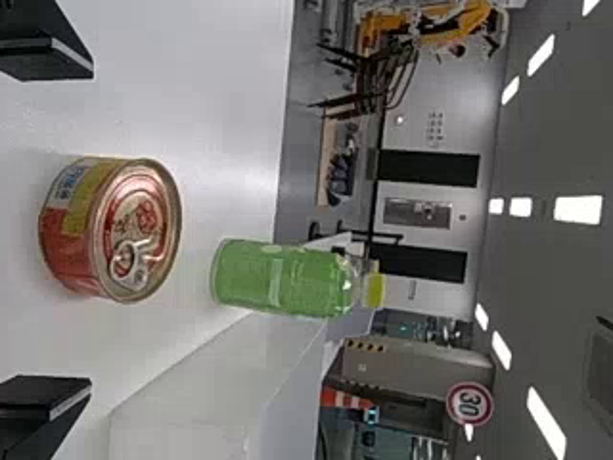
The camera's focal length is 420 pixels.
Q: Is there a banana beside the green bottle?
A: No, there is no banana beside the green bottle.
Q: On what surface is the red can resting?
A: The red can is resting on a white tabletop.
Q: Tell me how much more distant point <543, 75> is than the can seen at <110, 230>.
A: ~21.4 feet
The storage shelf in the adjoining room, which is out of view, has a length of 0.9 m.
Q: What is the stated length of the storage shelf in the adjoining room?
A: 0.9 m
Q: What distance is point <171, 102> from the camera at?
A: ~1.0 feet
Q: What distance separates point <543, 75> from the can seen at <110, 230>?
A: ~26.2 feet
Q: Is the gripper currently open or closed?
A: Open
